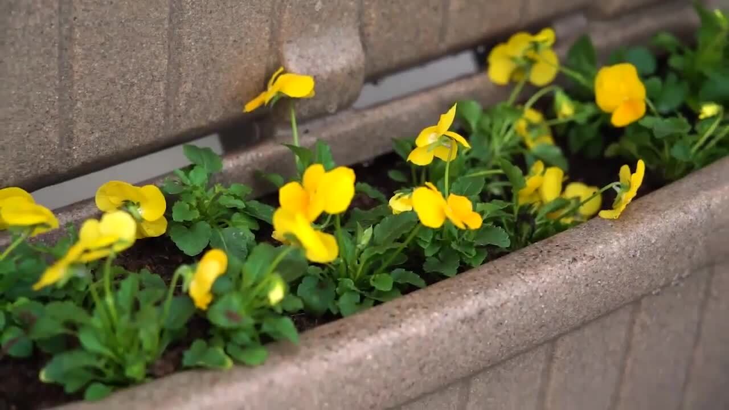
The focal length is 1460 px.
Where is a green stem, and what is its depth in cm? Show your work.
Location: (400, 249)
Opposite edges: (378, 273), (419, 224)
Size in pixels = sqrt((419 - 378)**2 + (273 - 224)**2) = 64 px
Actual size ~ 3.4 cm
Distance from the camera = focal length * actual size / size in pixels = 1460 * 3.4 / 64 = 77.6 cm
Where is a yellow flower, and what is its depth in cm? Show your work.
Location: (319, 192)
Opposite edges: (278, 203), (353, 182)
Size in pixels = sqrt((353 - 278)**2 + (203 - 182)**2) = 78 px
Actual size ~ 3.9 cm
Distance from the camera = focal length * actual size / size in pixels = 1460 * 3.9 / 78 = 73.0 cm
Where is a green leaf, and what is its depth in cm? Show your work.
Location: (247, 353)
Opposite edges: (225, 350), (267, 357)
Size in pixels = sqrt((267 - 225)**2 + (357 - 350)**2) = 43 px
Actual size ~ 2.1 cm
Distance from the camera = focal length * actual size / size in pixels = 1460 * 2.1 / 43 = 71.3 cm
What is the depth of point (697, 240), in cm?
85.7
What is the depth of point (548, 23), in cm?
105.9
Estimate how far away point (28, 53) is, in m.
0.775
